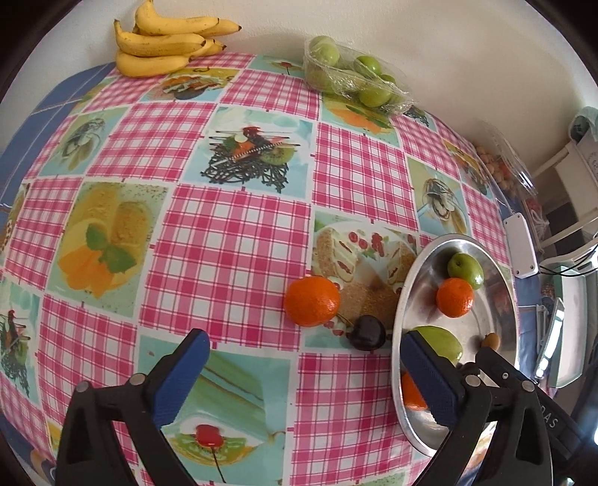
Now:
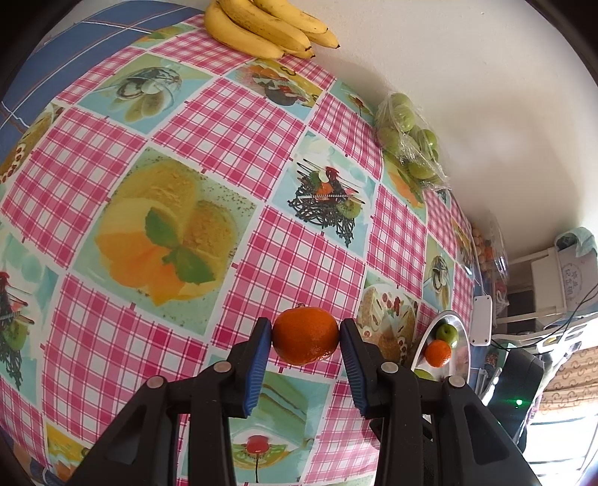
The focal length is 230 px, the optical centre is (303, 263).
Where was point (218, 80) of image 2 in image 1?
[133, 107]
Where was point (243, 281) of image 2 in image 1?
[161, 258]
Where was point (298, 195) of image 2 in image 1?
[211, 163]
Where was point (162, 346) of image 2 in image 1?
[104, 334]
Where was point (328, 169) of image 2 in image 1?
[245, 129]
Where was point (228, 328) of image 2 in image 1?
[152, 306]
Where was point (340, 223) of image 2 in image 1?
[267, 172]
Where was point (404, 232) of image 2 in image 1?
[369, 161]
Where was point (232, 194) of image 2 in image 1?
[146, 187]
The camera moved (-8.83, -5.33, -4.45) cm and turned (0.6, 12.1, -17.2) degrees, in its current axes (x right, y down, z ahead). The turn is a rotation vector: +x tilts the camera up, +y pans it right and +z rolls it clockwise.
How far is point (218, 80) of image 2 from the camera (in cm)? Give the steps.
Same point in image 1: (133, 107)
Lens distortion: too large to triangulate
Depth by eye ≈ 18.8 cm
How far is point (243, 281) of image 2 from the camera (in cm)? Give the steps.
Same point in image 1: (161, 258)
Lens distortion: too large to triangulate
Depth by eye ≈ 17.3 cm
